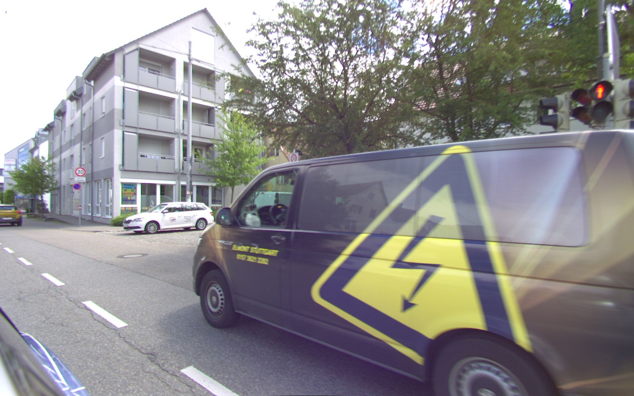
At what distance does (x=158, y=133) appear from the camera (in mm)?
23399

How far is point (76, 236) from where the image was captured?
50.0 feet

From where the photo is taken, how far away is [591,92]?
5.16m

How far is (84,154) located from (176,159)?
10.6 metres

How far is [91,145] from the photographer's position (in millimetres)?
26161

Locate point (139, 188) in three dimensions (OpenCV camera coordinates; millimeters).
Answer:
(-11899, -535, 22656)

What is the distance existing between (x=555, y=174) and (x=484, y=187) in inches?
14.3

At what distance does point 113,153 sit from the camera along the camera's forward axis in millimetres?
21566

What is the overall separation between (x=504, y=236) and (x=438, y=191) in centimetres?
49

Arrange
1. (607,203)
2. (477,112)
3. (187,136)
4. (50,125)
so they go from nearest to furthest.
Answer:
(607,203)
(477,112)
(187,136)
(50,125)

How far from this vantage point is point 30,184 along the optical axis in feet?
101

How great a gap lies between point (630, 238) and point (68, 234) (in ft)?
68.4

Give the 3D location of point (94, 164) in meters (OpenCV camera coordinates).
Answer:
(-16.81, -2.45, 25.44)

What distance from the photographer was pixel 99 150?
2433cm

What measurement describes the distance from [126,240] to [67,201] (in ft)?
87.0

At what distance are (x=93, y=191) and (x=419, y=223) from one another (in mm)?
29087

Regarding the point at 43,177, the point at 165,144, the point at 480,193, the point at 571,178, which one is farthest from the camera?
the point at 43,177

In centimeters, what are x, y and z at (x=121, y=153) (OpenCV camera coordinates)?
(-1259, -274, 2172)

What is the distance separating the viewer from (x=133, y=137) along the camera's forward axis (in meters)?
22.2

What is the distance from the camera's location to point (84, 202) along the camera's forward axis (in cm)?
2838

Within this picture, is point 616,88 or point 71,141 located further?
point 71,141

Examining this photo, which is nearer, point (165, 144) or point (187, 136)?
point (187, 136)

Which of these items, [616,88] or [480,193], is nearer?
[480,193]
